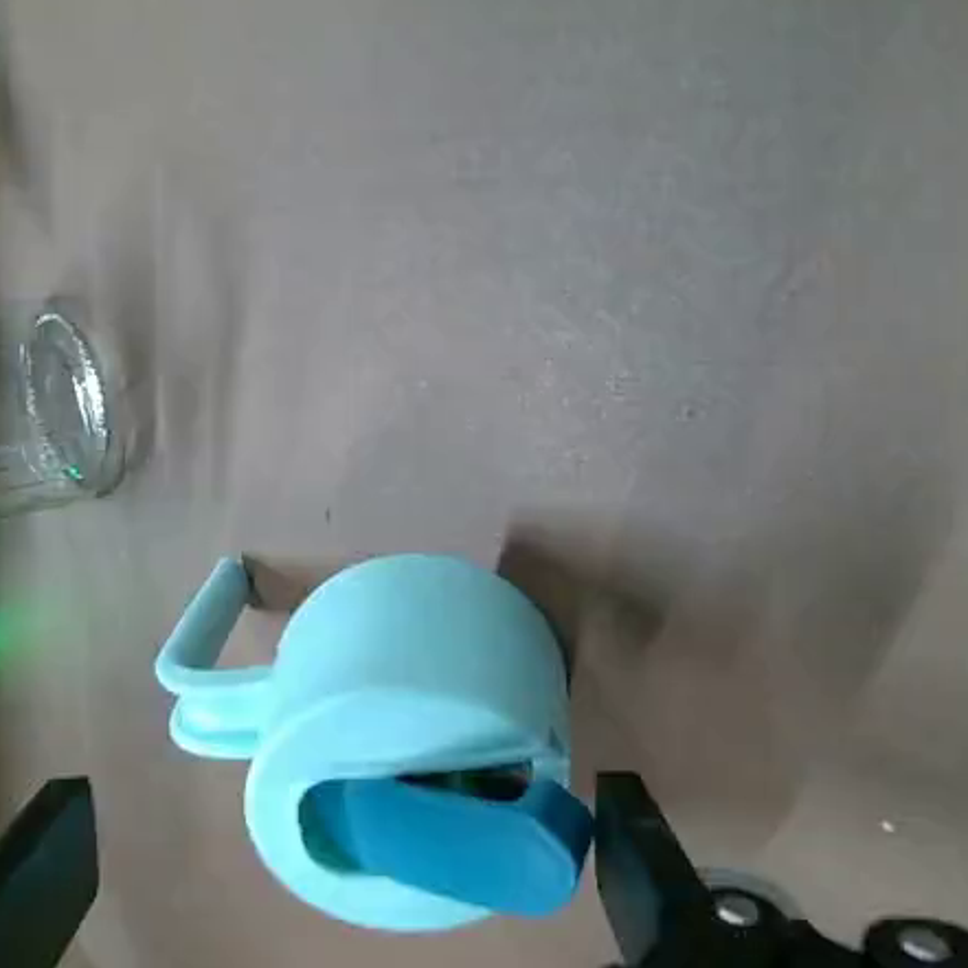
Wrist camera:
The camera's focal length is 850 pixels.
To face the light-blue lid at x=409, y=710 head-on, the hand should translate 1.0 cm to the right and 1.9 cm up.
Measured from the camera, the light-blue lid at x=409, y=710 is 14.1 cm away.
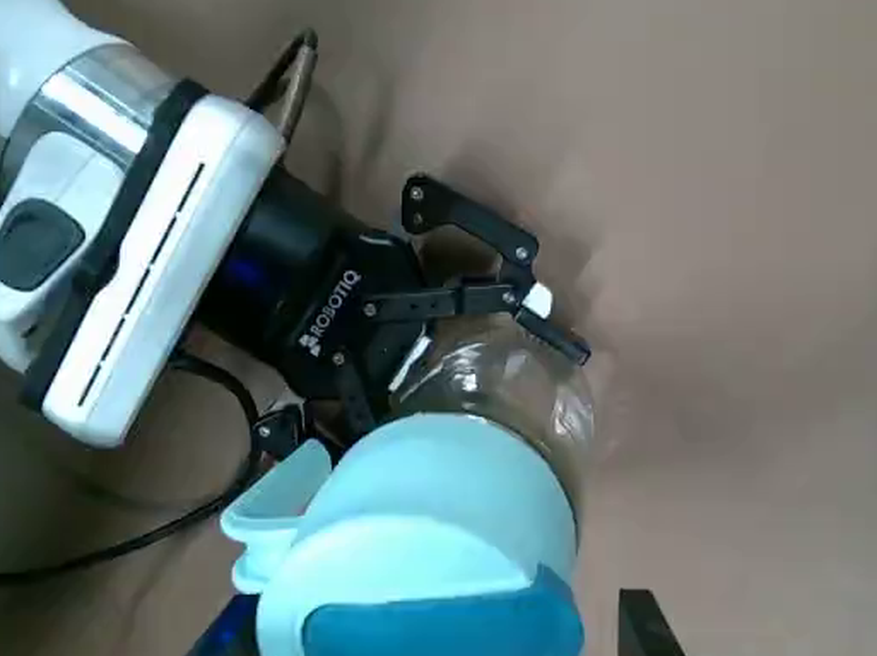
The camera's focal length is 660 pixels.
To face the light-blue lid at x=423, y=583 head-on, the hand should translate 0.2 cm to the left and 2.0 cm up.
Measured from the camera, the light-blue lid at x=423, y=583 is 12.0 cm away.
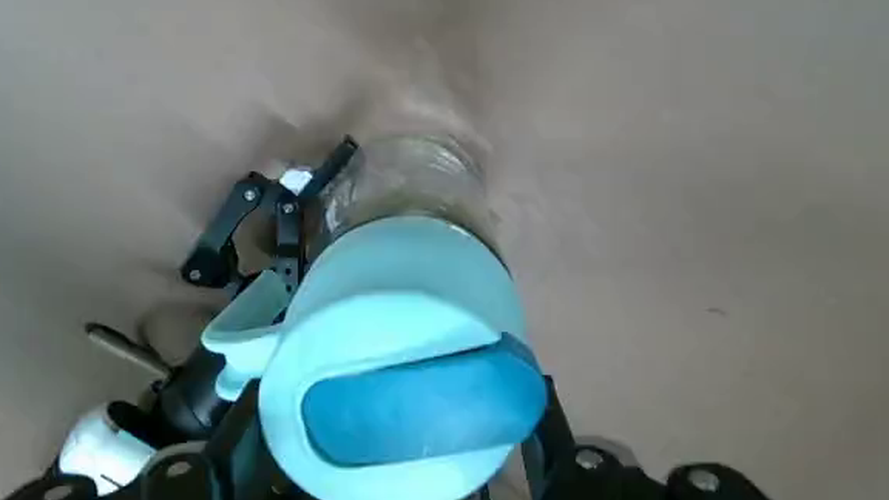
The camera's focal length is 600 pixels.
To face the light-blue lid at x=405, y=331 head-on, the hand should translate 0.3 cm to the right and 3.0 cm up.
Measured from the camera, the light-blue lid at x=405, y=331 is 12.0 cm away.
